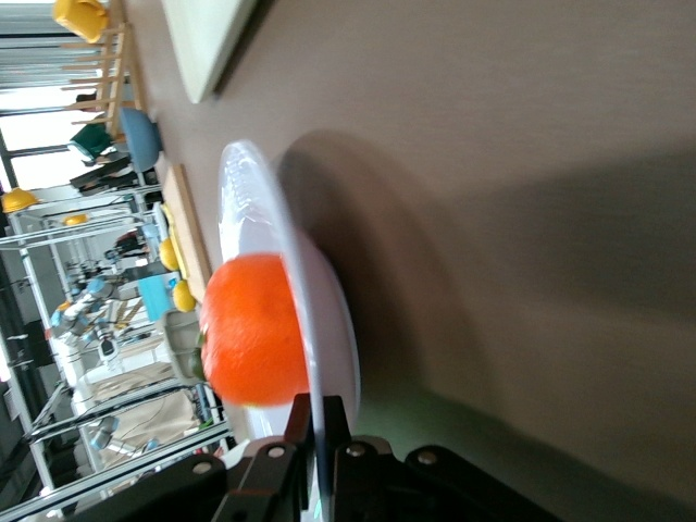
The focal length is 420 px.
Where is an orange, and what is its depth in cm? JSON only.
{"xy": [252, 356], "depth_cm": 17.2}
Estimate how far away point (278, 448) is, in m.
0.118
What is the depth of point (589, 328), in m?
0.093
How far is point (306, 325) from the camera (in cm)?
13.9
